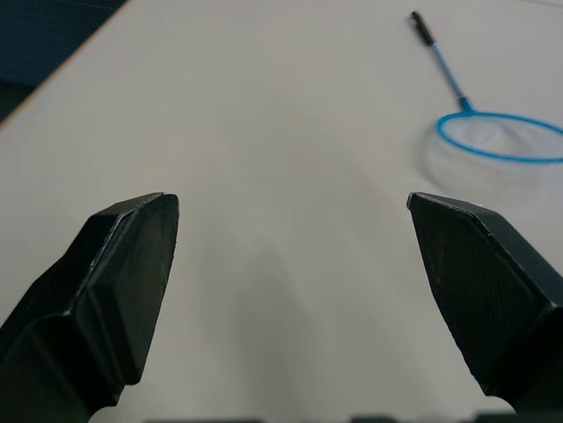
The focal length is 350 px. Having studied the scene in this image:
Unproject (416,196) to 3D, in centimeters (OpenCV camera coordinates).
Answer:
(3.8, -0.4, 9.6)

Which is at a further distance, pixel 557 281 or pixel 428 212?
pixel 428 212

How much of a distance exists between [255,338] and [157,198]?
78 mm

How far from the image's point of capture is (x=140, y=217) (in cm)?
7.3

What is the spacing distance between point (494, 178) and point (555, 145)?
4.8 centimetres

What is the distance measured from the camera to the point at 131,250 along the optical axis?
0.216 ft

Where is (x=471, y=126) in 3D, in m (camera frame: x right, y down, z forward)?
(0.112, -0.049, 0.202)

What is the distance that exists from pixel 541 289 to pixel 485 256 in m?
0.01

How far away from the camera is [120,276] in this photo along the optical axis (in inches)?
2.42

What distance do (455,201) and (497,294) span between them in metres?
0.03

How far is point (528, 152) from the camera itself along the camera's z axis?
0.19 meters

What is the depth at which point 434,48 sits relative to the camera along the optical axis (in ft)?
0.81

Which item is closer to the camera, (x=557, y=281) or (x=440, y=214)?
(x=557, y=281)

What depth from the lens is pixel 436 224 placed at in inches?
3.30

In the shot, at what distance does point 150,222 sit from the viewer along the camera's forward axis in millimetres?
76

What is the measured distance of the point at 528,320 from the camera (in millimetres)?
57

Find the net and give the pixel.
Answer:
(496, 137)

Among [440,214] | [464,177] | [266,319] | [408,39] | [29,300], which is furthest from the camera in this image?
[408,39]
